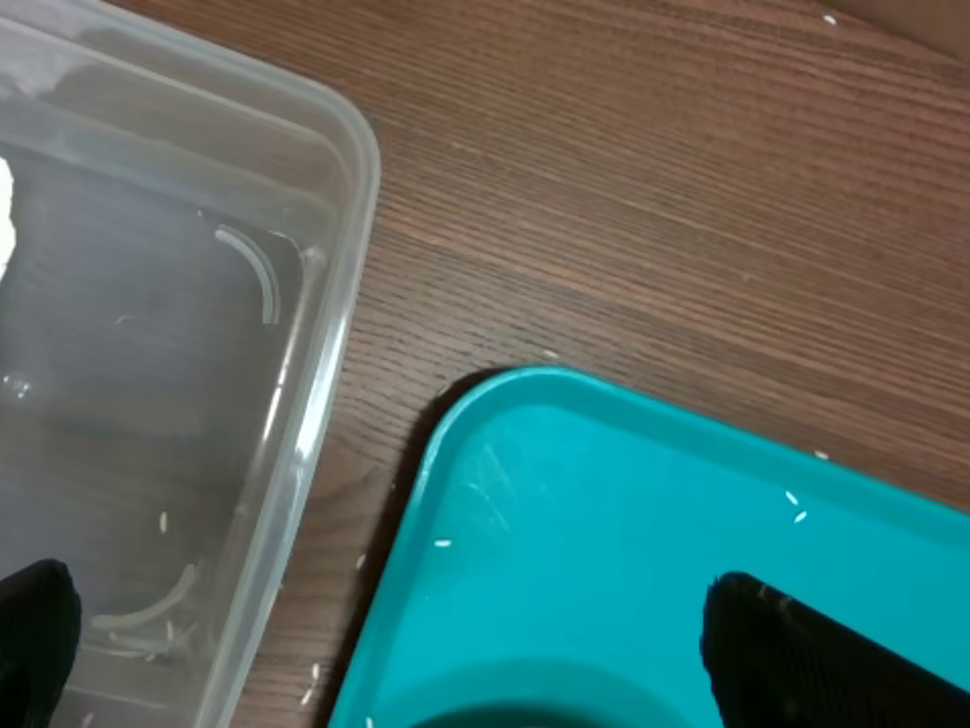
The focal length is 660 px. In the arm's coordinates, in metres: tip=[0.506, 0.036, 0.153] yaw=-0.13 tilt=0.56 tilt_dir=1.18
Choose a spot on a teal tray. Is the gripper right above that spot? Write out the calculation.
Teal tray: pixel (597, 498)
Spot straight below the gripper: (324, 489)
Gap right in the picture: about 0.108 m
Gap up in the picture: about -0.004 m
Picture right, in the arm's axes = (cos(yaw), sin(yaw)) = (cos(-0.13), sin(-0.13)) = (0.992, -0.130)
Picture up, in the arm's axes = (-sin(yaw), cos(yaw)) = (0.130, 0.992)
Move = gap right * picture right + gap up * picture up = 0.108 * (0.992, -0.130) + (-0.004) * (0.130, 0.992) = (0.107, -0.018) m
Target = tip + move = (0.506, 0.036) + (0.107, -0.018) = (0.613, 0.018) m
Distance to move = sqrt(0.107^2 + (-0.018)^2) = 0.109 m
Lined up (within 0.02 m)? 0.109 >= 0.02, so no
